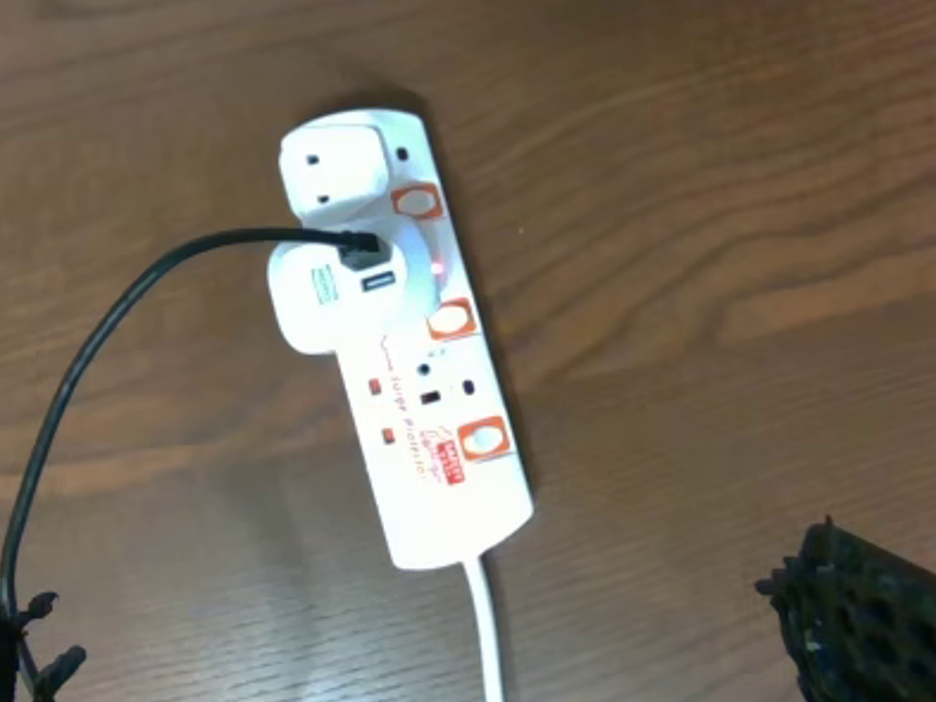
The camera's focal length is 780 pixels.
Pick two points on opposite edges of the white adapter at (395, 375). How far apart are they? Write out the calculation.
Real span ≈ 20.6 cm
Edges: (321, 120), (451, 566)
Span in the image = √((451 − 321)² + (566 − 120)²) = 465 px
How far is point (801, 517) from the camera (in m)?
0.340
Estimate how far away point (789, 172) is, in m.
0.352
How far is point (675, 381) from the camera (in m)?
0.352
